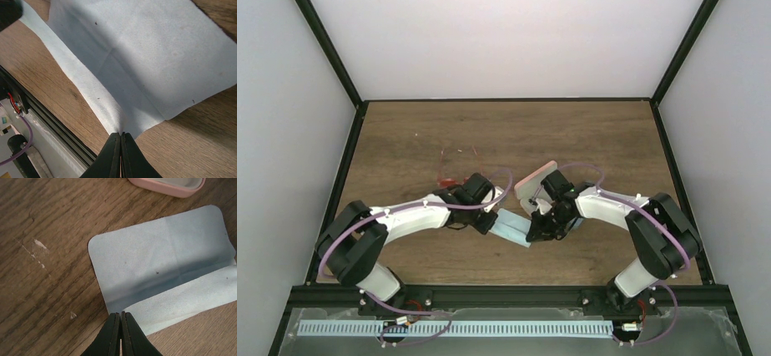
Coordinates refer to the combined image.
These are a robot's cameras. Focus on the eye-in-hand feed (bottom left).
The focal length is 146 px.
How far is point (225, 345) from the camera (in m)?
0.143
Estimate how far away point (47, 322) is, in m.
0.117
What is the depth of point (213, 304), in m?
0.125
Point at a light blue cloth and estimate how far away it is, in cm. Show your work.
Position in the image: (163, 263)
Edges: (152, 220), (184, 319)
Size in pixels = √((184 − 152)² + (319 − 220)²) = 104 px
Real size ≈ 9.4 cm
Depth = focal length × real size ÷ size in pixels = 146 × 9.4 ÷ 104 = 13.2 cm
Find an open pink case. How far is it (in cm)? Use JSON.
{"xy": [174, 191], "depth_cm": 12.2}
